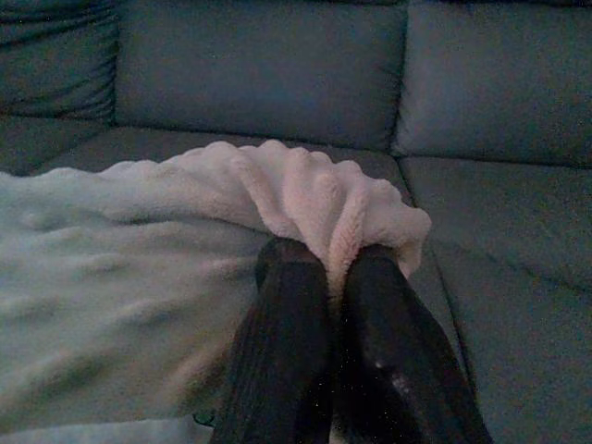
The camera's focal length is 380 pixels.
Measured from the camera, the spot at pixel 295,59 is 653 millimeters away.
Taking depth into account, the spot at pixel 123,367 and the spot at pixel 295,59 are 651 millimeters apart.
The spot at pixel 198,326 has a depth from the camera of 90 millimeters.
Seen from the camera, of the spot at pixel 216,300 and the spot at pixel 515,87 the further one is the spot at pixel 515,87.
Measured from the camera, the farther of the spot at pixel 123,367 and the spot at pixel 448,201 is the spot at pixel 448,201.
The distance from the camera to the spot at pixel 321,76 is 657 millimeters.
